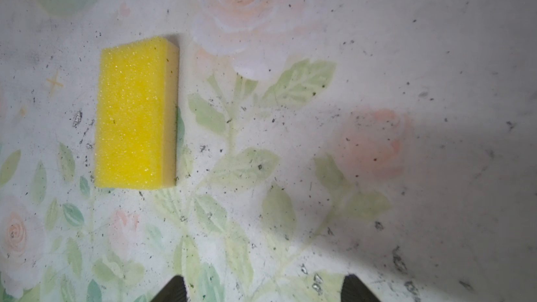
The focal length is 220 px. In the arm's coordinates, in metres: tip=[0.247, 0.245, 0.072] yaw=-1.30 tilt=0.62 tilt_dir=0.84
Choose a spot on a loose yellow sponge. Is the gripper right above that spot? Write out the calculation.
Loose yellow sponge: at (136, 114)
Going straight down, the gripper lands at: (293, 243)
Offset right in the image ≈ -0.123 m
Offset up in the image ≈ 0.090 m
Image right, in the arm's axes = (cos(yaw), sin(yaw)) = (cos(-1.30), sin(-1.30)) = (0.267, -0.964)
Image up, in the arm's axes = (-sin(yaw), cos(yaw)) = (0.964, 0.267)
Move = offset right × image right + offset up × image up = -0.123 × (0.267, -0.964) + 0.090 × (0.964, 0.267) = (0.054, 0.143) m
Target = tip + move = (0.247, 0.245) + (0.054, 0.143) = (0.301, 0.388) m
Length of the move = √(0.054² + 0.143²) = 0.153 m
Lined up (within 0.02 m)? 0.153 ≥ 0.02, so no
